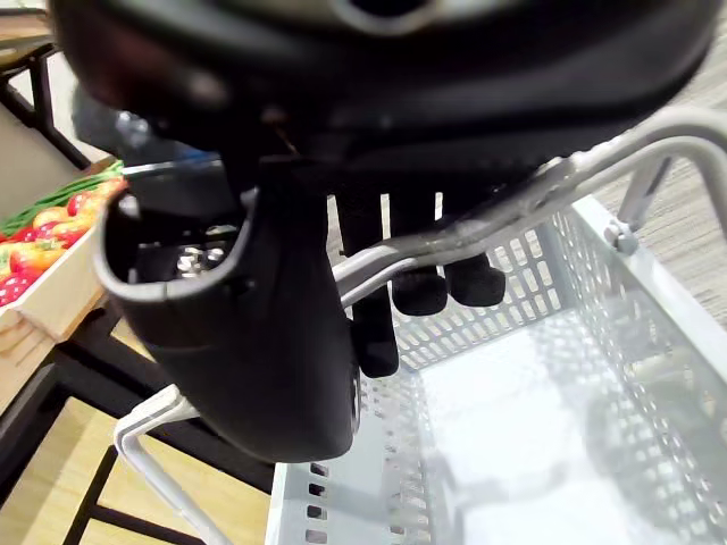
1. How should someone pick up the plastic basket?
Hold both handles together and lift it straight up so it stays level.
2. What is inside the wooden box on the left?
Red and yellow produce
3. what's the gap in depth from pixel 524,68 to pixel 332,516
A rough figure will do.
approx. 204mm
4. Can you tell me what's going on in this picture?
A black robotic hand is at the handles of a pale plastic basket, with a wooden box of red and yellow produce off to the left.
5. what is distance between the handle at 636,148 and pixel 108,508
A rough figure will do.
approx. 613mm
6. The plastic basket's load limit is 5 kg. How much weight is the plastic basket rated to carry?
It is rated to carry 5 kg.
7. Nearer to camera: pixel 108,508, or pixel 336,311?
pixel 336,311
